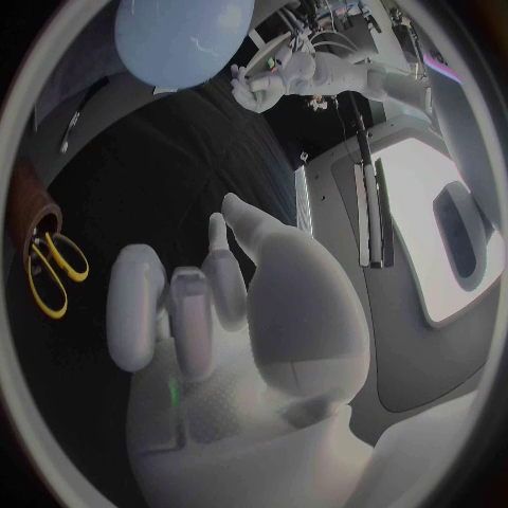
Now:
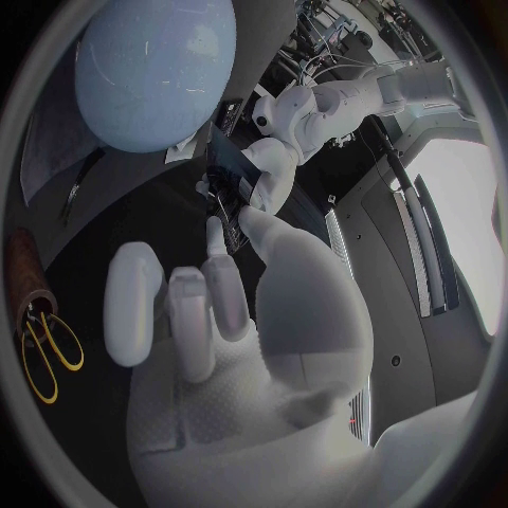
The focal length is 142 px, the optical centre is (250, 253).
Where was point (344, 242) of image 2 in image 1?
[309, 200]
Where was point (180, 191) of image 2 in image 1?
[156, 123]
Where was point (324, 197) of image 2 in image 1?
[297, 153]
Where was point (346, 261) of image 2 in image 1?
[308, 218]
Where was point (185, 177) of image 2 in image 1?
[162, 109]
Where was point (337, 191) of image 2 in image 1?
[310, 150]
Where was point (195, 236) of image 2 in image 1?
[169, 169]
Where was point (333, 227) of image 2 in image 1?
[301, 183]
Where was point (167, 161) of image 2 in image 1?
[155, 92]
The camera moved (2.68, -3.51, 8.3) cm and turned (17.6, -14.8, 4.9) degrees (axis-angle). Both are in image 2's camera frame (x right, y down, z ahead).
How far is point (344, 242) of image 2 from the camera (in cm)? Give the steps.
Same point in image 1: (309, 200)
Lens distortion: too large to triangulate
Depth by eye ≈ 191.6 cm
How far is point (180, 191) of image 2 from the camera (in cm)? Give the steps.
Same point in image 1: (156, 123)
Lens distortion: too large to triangulate
Depth by eye ≈ 78.8 cm
